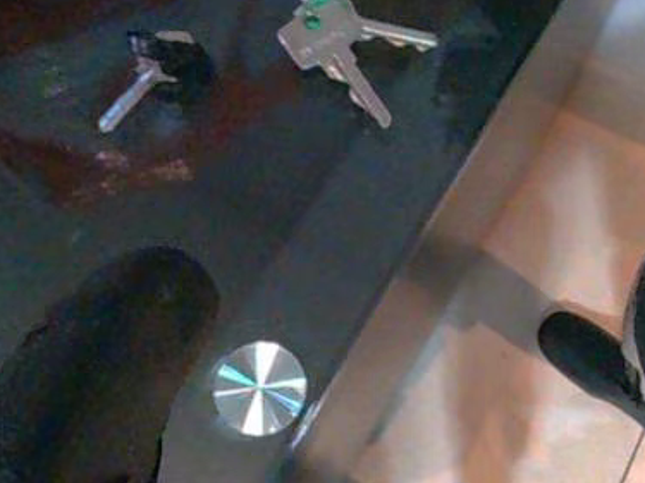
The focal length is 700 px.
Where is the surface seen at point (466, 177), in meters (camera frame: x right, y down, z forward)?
(0.054, -0.024, 0.257)

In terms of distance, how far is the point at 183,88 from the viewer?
0.254 meters

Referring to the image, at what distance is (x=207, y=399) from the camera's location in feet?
0.727

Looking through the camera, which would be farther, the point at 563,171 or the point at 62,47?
the point at 563,171

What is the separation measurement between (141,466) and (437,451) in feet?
2.204

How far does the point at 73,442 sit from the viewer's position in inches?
2.57

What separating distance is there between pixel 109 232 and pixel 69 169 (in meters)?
0.029

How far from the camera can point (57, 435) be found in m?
0.064

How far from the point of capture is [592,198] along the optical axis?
0.785 metres

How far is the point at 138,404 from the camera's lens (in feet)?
0.256

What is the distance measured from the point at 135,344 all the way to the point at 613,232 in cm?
77.2

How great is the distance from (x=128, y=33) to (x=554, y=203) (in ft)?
2.083

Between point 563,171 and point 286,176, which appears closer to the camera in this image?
point 286,176

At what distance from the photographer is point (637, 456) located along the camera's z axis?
28.27 inches

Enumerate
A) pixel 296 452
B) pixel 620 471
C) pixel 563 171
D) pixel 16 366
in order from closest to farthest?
pixel 16 366, pixel 296 452, pixel 620 471, pixel 563 171

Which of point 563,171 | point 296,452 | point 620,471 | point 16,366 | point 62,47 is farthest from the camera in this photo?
point 563,171

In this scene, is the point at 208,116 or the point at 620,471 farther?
the point at 620,471

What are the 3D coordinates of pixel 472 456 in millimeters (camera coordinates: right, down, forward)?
(152, 219, 704)

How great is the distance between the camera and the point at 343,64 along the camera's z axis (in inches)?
9.59

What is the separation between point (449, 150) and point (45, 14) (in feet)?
0.536

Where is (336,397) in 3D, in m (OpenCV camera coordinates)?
(0.005, 0.055, 0.244)

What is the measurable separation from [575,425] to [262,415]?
572 mm

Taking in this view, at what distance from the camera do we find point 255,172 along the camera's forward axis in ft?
0.798
